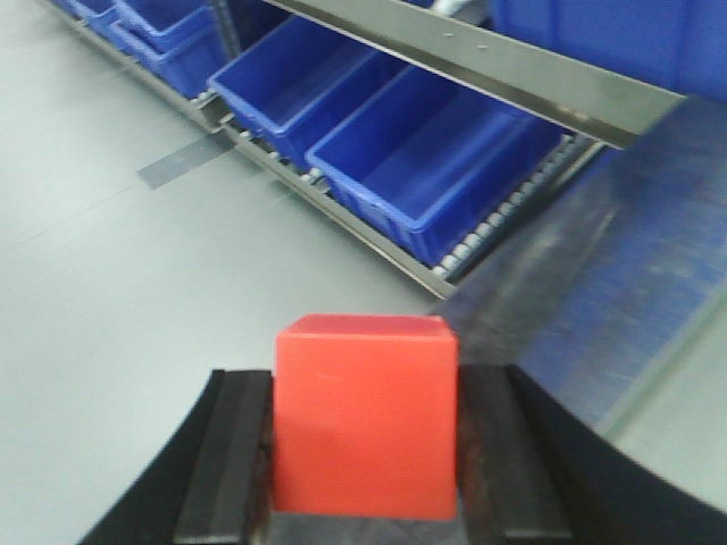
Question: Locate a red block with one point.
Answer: (364, 414)

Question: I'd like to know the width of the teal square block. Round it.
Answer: The camera can't see the teal square block from here.

